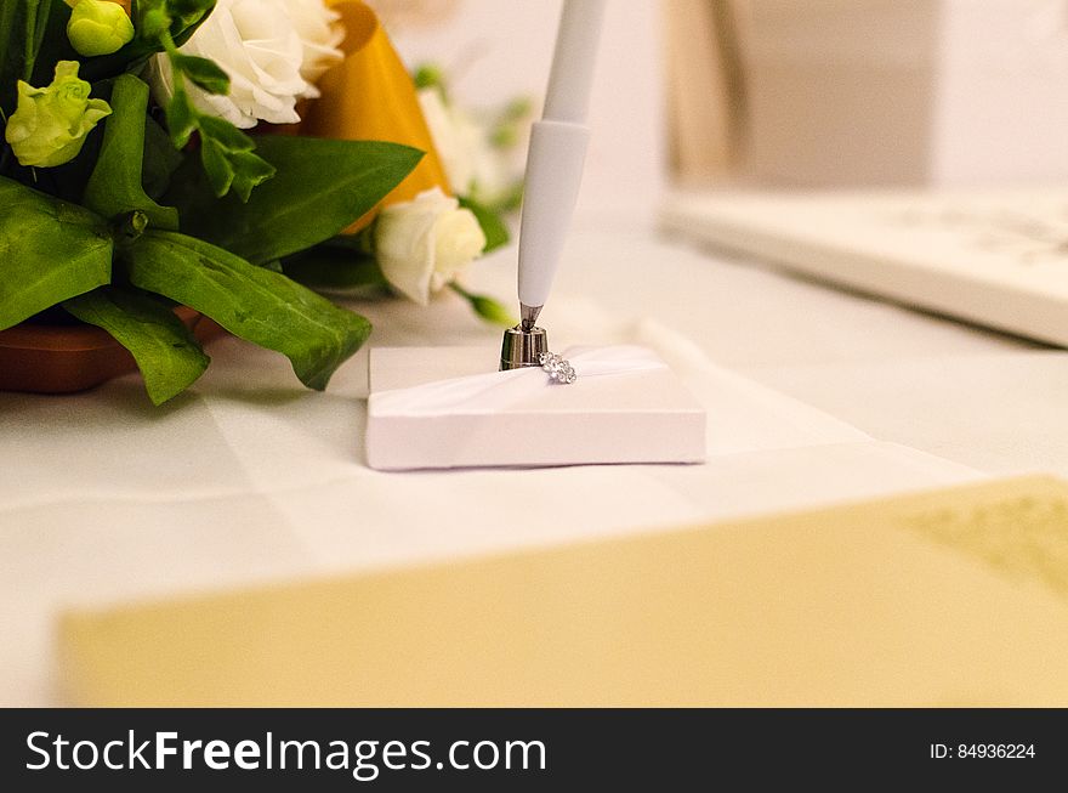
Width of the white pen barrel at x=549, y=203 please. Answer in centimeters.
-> 1.2cm
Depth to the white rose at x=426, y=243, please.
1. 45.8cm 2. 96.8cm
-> 1. 45.8cm
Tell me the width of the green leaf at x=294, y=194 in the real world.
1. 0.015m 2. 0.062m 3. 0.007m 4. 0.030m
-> 4. 0.030m
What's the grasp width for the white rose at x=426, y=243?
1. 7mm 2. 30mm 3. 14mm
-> 2. 30mm
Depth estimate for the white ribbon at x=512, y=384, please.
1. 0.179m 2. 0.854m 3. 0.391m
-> 3. 0.391m
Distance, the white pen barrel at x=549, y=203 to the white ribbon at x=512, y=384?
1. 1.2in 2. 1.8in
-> 2. 1.8in
